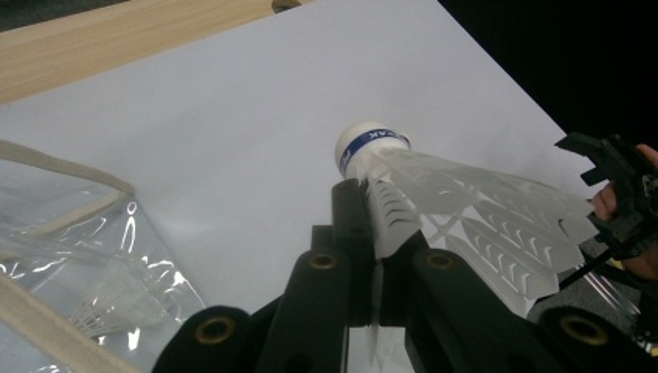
What distance separates pixel 311,131 from the camera (inches)? Answer in a sentence.
The depth is 15.9 inches.
Of pixel 159,174 and pixel 413,80, which lies nearer to the camera? Answer in a sentence.
It looks like pixel 159,174 is nearer.
depth from camera for pixel 289,257
Give it in inches. Tell me briefly.
Maybe 13.4 inches.
Pixel 283,353 closer than pixel 92,162? Return a boolean.
true
Check whether the distance from the camera to pixel 216,252 exceeds 5.3 inches. Return a boolean.
true
How much distance lies between pixel 413,80 and pixel 216,252, point to point (inches)? Tell me briefly.
Roughly 14.1 inches.
